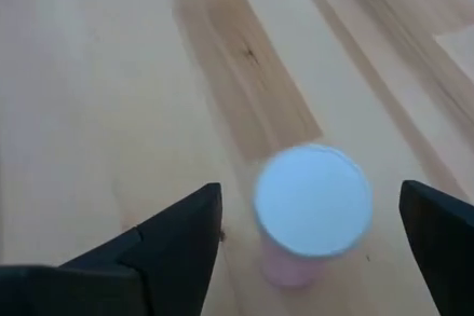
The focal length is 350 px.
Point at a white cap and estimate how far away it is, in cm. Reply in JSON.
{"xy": [312, 197], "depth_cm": 7.8}
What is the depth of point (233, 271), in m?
0.13
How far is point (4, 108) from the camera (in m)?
0.16
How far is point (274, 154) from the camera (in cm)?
15.2
